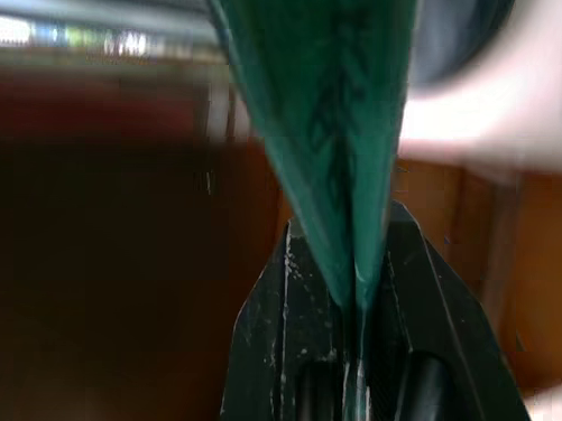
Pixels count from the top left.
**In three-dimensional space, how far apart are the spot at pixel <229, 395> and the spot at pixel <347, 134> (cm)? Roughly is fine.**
4 centimetres

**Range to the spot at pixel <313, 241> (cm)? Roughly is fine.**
7 centimetres

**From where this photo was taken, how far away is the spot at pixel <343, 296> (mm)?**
66 millimetres

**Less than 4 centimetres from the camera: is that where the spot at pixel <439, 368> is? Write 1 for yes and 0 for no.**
0

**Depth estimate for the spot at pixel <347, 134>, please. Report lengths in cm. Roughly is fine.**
6 centimetres

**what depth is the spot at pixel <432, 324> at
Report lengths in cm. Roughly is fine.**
6 centimetres

